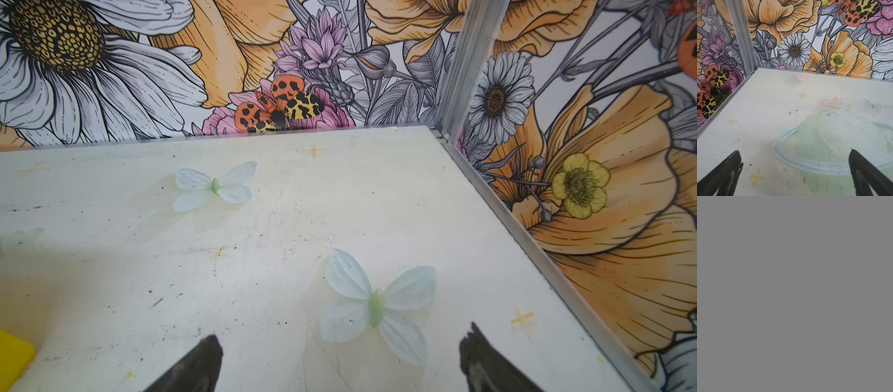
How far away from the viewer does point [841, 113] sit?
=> roughly 0.284 m
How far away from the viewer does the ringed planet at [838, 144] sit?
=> roughly 0.227 m
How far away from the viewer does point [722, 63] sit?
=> roughly 0.353 m
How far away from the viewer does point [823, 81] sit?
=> roughly 0.385 m
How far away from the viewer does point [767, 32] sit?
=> roughly 0.406 m
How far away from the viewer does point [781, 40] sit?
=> roughly 0.415 m
